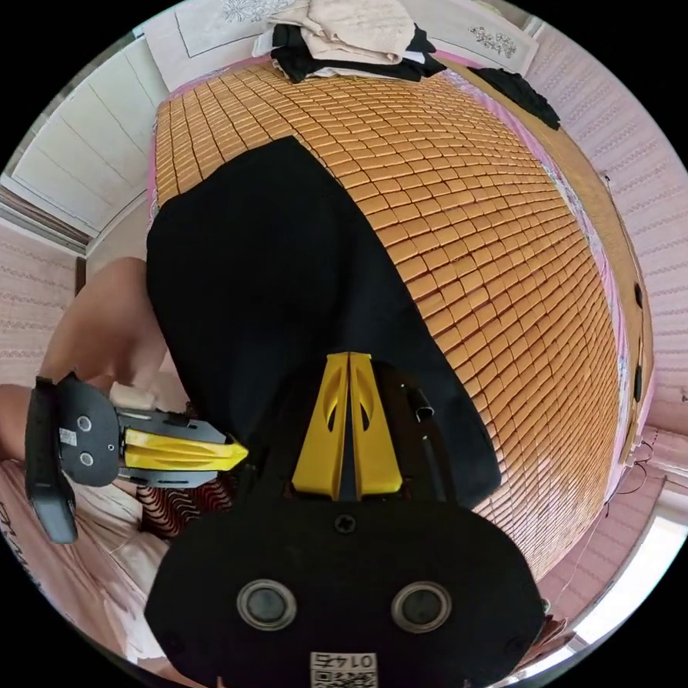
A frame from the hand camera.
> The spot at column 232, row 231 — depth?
18.1 centimetres
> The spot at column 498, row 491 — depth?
18.4 centimetres
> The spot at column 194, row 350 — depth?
17.5 centimetres
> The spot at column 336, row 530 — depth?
4.1 centimetres
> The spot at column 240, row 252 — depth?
18.0 centimetres
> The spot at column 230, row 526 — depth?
3.9 centimetres
